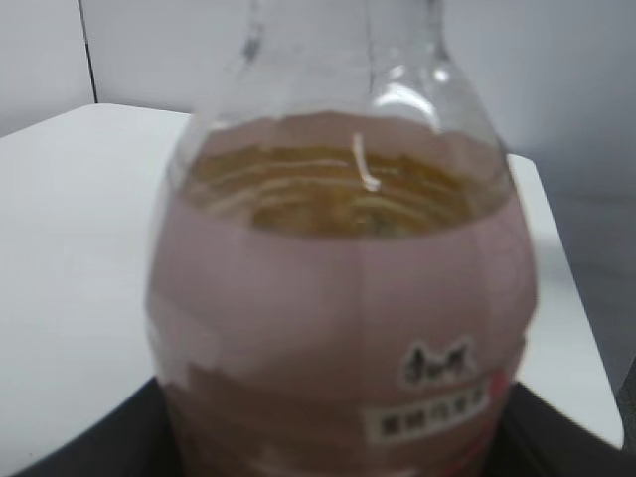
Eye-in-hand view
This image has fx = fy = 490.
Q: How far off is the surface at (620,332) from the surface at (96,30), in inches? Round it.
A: 26 inches or so.
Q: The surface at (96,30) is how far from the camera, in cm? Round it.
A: Close to 55 centimeters.
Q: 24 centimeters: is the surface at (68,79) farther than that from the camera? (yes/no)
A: Yes
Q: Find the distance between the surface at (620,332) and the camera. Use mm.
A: Estimated at 541 millimeters.
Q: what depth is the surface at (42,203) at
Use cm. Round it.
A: The camera is 37 centimeters from the surface at (42,203).
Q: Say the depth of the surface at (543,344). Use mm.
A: Maybe 257 millimeters.
